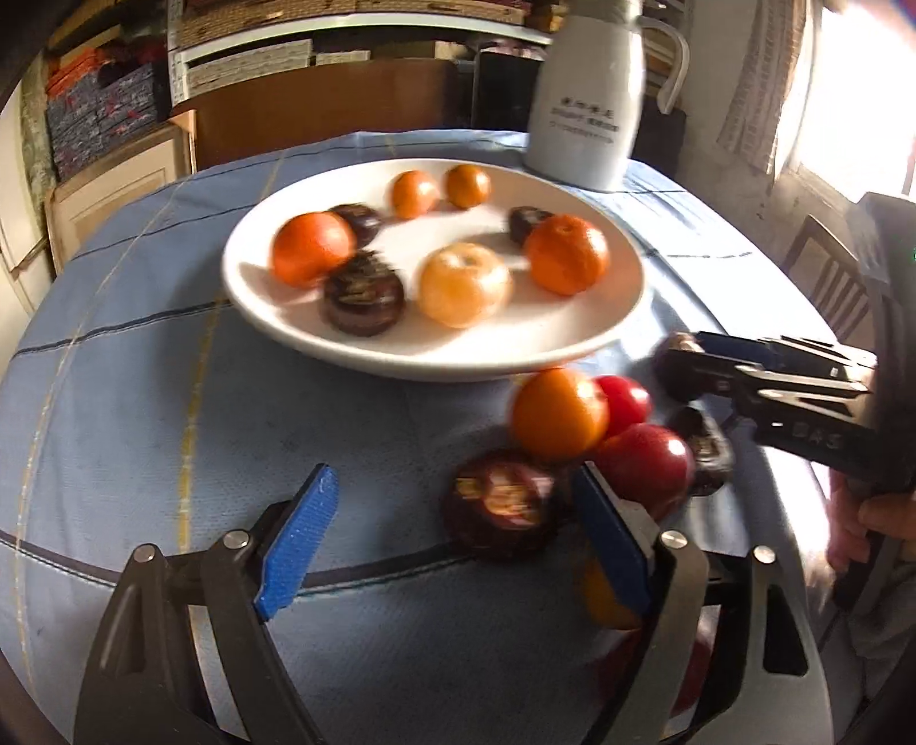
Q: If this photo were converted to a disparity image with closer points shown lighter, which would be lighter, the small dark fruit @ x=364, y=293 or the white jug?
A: the small dark fruit
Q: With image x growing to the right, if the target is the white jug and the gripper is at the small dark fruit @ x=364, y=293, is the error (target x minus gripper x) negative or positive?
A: positive
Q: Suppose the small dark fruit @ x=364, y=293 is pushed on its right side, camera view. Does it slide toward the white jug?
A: no
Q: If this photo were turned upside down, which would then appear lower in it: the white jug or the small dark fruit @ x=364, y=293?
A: the white jug
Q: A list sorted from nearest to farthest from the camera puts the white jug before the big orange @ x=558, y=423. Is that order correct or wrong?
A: wrong
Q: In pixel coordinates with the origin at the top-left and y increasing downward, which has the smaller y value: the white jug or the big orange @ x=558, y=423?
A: the white jug
